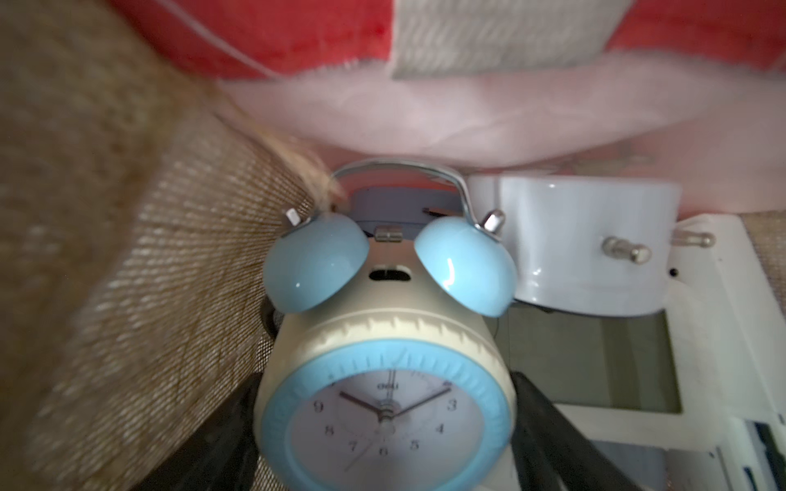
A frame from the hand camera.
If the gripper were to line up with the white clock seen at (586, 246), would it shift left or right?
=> right
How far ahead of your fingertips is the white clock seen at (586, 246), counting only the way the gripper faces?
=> Around 0.8 inches to go.
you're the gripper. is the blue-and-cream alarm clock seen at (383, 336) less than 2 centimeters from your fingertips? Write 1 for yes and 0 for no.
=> 0
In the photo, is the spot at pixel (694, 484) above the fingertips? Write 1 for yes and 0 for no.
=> 0.
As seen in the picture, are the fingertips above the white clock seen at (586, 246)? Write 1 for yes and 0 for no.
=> 0.
